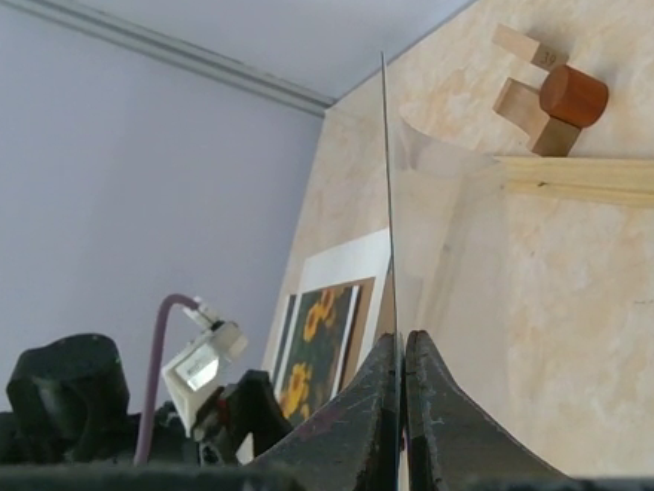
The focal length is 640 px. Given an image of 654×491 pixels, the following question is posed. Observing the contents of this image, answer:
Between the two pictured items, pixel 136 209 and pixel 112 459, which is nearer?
pixel 112 459

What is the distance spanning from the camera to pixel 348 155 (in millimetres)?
845

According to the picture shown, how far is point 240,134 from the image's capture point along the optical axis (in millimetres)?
1043

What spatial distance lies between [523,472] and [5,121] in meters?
1.013

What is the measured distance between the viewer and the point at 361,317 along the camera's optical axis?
0.641 m

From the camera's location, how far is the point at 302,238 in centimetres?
95.1

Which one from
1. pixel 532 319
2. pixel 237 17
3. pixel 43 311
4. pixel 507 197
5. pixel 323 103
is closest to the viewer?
pixel 532 319

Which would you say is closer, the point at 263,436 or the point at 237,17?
the point at 263,436

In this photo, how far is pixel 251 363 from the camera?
1.028 metres

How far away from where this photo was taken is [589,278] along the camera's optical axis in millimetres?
334

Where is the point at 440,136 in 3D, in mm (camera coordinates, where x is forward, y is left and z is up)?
(579, -104, 99)

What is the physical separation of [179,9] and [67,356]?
0.556m

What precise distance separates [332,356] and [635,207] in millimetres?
429

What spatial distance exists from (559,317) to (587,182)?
8.0cm

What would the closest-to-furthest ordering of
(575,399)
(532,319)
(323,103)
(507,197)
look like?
1. (575,399)
2. (532,319)
3. (507,197)
4. (323,103)

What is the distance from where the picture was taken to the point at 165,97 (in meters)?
1.013

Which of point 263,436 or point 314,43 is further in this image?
point 314,43

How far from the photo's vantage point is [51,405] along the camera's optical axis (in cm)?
47.3

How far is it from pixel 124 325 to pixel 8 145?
0.959 feet

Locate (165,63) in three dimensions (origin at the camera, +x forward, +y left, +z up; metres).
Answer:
(1.015, 0.237, 0.273)

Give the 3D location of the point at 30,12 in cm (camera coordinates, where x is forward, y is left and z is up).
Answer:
(95.9, 40.5, 32.2)

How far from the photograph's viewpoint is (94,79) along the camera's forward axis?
3.235 ft

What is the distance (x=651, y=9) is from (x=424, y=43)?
362 mm
